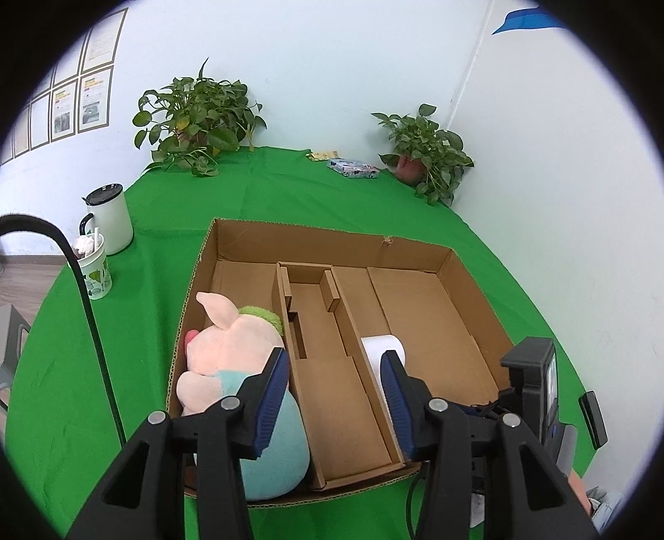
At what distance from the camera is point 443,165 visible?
2.989 feet

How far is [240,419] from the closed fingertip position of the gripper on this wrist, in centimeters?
6.6

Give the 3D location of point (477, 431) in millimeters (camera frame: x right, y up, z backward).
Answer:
(46, -45, -64)

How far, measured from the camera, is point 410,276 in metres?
0.496

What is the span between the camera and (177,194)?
543 millimetres

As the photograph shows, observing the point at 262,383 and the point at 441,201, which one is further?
the point at 441,201

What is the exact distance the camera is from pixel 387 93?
2.995ft

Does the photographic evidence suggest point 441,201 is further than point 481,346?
Yes

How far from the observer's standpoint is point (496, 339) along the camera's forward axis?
1.189ft

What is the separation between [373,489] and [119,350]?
34.3cm

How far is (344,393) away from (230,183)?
0.649 meters

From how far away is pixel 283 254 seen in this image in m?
0.412

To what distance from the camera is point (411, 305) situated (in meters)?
0.434

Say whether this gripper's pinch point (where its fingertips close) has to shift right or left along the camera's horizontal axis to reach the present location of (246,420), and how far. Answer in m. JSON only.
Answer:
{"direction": "left", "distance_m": 0.028}

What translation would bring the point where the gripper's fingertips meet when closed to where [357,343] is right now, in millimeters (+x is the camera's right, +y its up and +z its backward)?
(25, -21, -137)

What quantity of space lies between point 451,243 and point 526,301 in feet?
0.998

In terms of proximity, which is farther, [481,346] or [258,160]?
[258,160]

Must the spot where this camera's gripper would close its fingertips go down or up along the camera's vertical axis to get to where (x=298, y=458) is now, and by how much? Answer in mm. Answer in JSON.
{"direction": "down", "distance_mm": 83}

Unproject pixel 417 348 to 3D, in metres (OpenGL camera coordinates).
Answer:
(0.127, -0.088, -0.368)

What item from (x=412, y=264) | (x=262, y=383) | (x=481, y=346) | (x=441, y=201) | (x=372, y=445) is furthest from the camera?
(x=441, y=201)

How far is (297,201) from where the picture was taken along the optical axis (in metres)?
0.645

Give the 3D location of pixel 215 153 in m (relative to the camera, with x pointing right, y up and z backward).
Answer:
(-0.420, 0.487, -0.752)

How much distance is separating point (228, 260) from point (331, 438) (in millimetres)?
313

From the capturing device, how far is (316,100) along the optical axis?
0.909 meters

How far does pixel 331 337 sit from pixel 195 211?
435 mm

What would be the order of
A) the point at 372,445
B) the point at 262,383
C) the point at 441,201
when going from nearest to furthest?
the point at 262,383 < the point at 372,445 < the point at 441,201

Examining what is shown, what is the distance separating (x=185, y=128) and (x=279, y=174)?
37.9 cm
